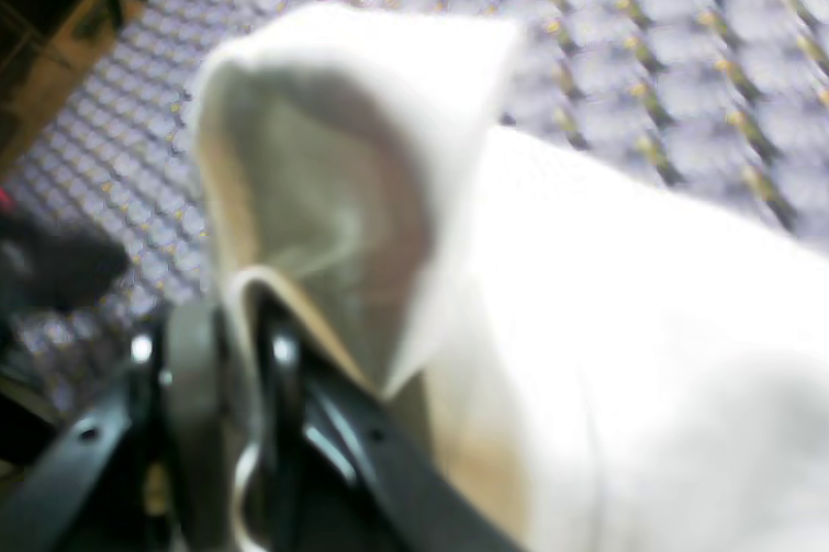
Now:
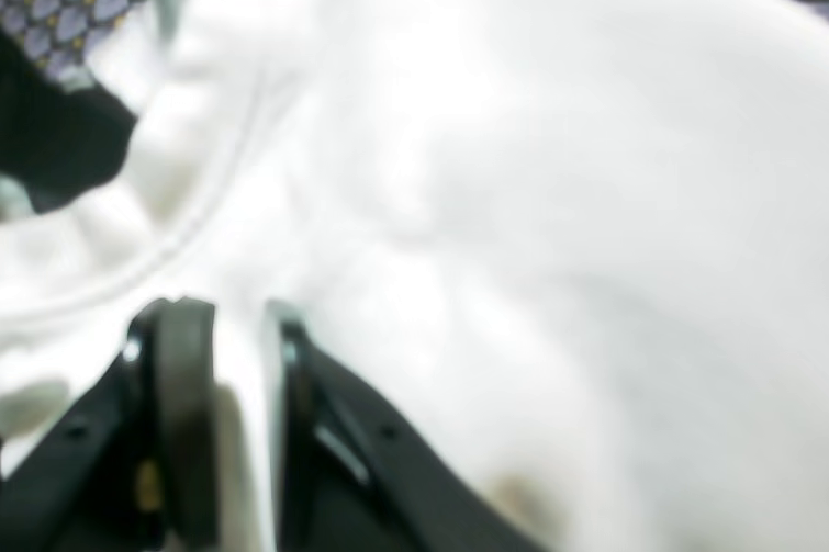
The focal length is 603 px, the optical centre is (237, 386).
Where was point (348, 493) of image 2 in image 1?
on the gripper
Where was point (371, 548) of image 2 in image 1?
on the gripper
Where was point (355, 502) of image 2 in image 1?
on the gripper
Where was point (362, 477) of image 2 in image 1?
on the gripper
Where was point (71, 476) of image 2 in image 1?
on the gripper
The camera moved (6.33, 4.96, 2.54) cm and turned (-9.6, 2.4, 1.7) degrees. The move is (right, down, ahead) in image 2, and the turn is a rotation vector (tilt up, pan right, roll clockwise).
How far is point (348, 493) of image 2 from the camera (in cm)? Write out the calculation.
In image 1: it moves with the camera, so can't triangulate
Depth ≈ 8.3 cm
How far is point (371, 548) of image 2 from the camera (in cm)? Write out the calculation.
In image 1: it moves with the camera, so can't triangulate
Depth ≈ 7.7 cm
